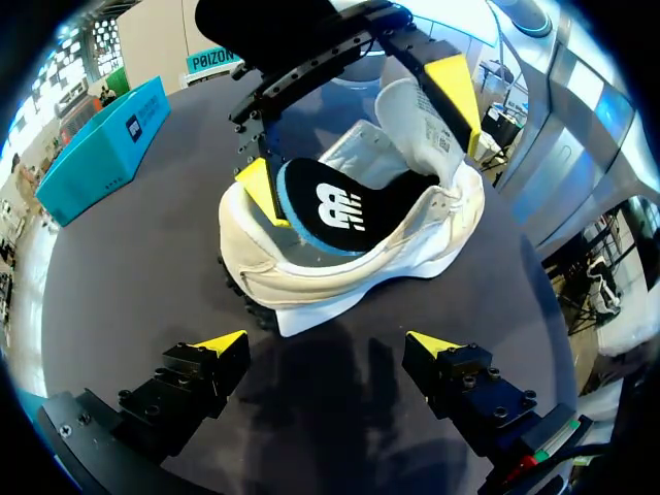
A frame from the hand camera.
**I need to know: is the spot at pixel (205, 270) nearer the camera than the spot at pixel (203, 124) is? Answer yes or no.**
yes

**I want the depth gap: how far behind the spot at pixel (244, 377) is the spot at pixel (150, 178)? Use a full sentence.**
The spot at pixel (150, 178) is farther from the camera than the spot at pixel (244, 377) by 118mm.

**Estimate depth: the spot at pixel (248, 227). Use a full sentence.**
The scene depth at the spot at pixel (248, 227) is 90mm.

**Between the spot at pixel (361, 352) and the spot at pixel (389, 246), which is further from where the shot was taken? Use a full sentence.**
Out of the spot at pixel (389, 246) and the spot at pixel (361, 352), the one further from the camera is the spot at pixel (361, 352).

**How far are the spot at pixel (389, 246) and the spot at pixel (248, 227) from each other? Use a full sentence.**
The direct distance between the spot at pixel (389, 246) and the spot at pixel (248, 227) works out to 75mm.

**Estimate the true distance between the spot at pixel (203, 124) and the spot at pixel (205, 270). Use a full sentence.**
Measured point to point, the spot at pixel (203, 124) and the spot at pixel (205, 270) are 367mm apart.

